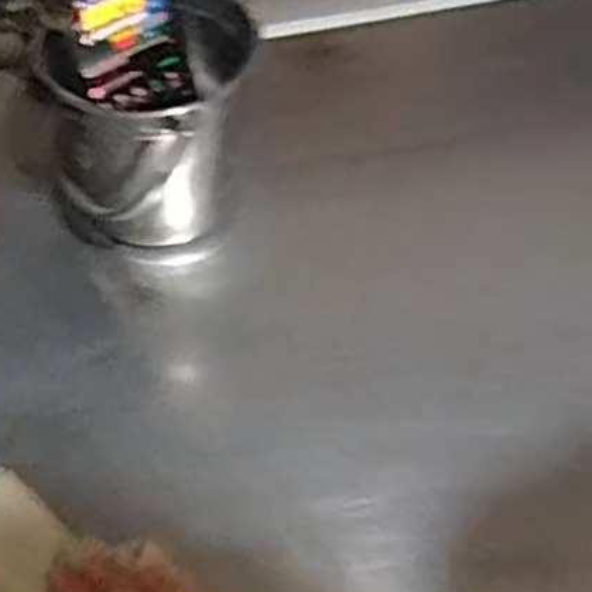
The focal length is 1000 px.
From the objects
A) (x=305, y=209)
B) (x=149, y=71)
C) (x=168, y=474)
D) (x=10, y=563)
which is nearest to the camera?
(x=10, y=563)

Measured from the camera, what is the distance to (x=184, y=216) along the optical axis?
649 mm

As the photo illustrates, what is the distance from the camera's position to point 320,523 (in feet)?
1.798

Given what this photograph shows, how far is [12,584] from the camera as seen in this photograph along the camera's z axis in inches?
19.32

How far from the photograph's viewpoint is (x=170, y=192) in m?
0.654

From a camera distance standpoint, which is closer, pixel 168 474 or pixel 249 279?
pixel 168 474

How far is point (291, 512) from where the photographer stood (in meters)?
0.550

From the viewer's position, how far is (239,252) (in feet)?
2.127

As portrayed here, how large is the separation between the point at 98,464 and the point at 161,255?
0.152 metres

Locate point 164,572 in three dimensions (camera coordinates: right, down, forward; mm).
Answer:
(-66, 138, 507)

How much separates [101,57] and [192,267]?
14.7cm

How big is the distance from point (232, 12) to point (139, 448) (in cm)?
28.1

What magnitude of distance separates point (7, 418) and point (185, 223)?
171mm

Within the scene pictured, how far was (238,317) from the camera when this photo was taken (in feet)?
2.039

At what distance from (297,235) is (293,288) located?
4.6 centimetres

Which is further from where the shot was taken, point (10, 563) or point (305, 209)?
point (305, 209)

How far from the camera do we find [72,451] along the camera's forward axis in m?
0.561

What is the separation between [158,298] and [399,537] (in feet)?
0.662

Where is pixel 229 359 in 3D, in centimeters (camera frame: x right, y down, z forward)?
(-4.0, 3.8, 60.1)

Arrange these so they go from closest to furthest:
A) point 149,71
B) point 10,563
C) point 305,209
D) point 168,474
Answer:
point 10,563 < point 168,474 < point 149,71 < point 305,209

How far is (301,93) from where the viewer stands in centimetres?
73.7

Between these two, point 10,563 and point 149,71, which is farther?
point 149,71

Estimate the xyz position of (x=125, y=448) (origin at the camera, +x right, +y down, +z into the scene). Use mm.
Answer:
(-96, 85, 560)
